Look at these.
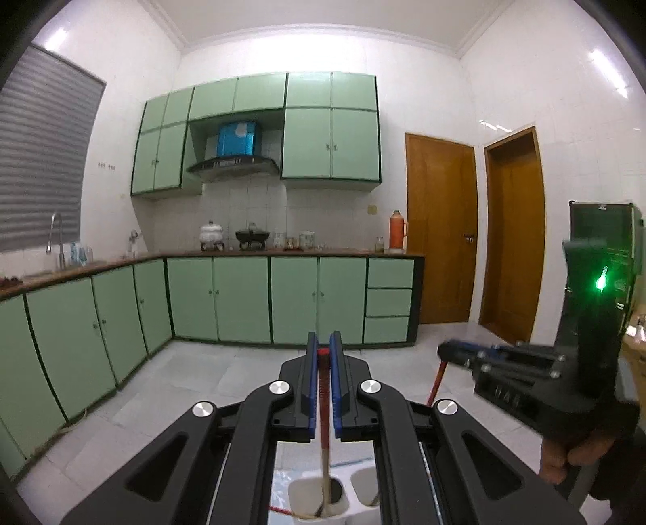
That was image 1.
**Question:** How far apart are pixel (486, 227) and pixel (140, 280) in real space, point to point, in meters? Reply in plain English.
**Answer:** Around 3.27m.

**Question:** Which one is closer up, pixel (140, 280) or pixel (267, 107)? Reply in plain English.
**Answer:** Pixel (140, 280) is nearer the lens.

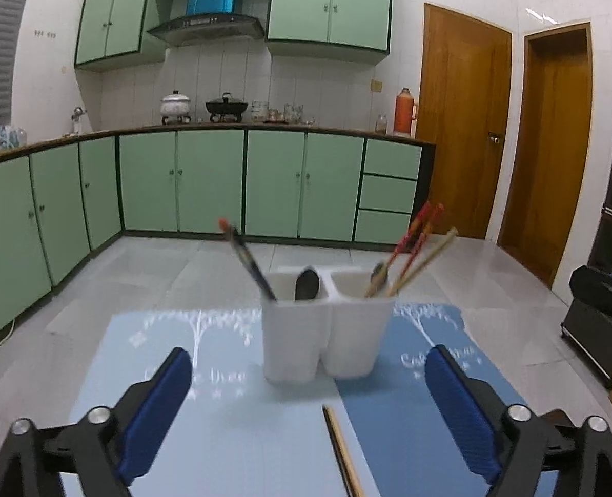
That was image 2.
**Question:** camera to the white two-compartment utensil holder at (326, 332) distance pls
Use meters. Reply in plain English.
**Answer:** The white two-compartment utensil holder at (326, 332) sits about 0.34m away.

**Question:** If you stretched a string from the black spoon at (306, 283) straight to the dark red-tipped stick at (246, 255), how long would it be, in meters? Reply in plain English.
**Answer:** Straight line: 0.12m.

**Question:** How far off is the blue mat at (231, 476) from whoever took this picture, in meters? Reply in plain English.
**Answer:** Roughly 0.23m.

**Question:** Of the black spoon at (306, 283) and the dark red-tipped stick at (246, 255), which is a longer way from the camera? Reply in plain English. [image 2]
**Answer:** the black spoon

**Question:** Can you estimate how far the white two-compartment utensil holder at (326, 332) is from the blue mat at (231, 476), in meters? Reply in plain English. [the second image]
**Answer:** 0.19m

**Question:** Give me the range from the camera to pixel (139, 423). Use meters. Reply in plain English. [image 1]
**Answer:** It's roughly 0.86m from the lens.

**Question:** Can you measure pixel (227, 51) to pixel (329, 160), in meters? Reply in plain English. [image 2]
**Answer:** Approximately 1.28m.

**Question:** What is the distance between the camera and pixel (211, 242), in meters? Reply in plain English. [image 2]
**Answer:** Roughly 2.07m from the viewpoint.

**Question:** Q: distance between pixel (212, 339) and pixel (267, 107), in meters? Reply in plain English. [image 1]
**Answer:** About 2.02m.

